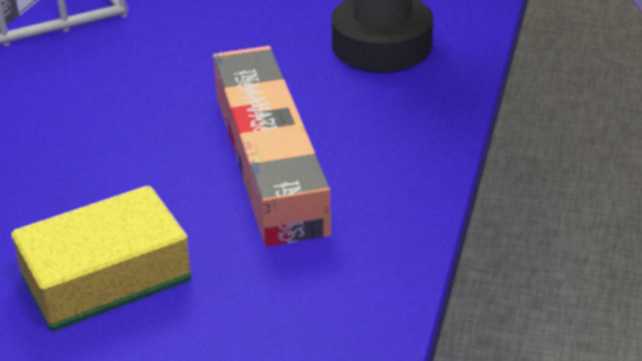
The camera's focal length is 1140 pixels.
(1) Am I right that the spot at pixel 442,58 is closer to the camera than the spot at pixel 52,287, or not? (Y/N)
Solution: N
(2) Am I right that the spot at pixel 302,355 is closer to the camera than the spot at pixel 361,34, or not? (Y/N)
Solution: Y
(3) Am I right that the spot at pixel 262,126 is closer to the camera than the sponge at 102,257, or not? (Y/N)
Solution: N
